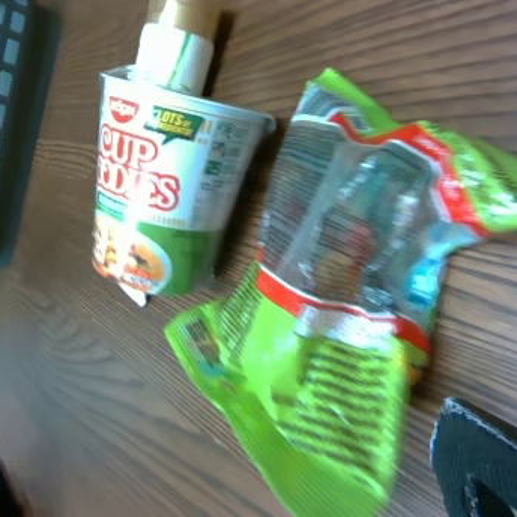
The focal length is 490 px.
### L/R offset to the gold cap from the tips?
Left: 1.1 centimetres.

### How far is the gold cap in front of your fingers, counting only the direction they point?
26.4 centimetres.

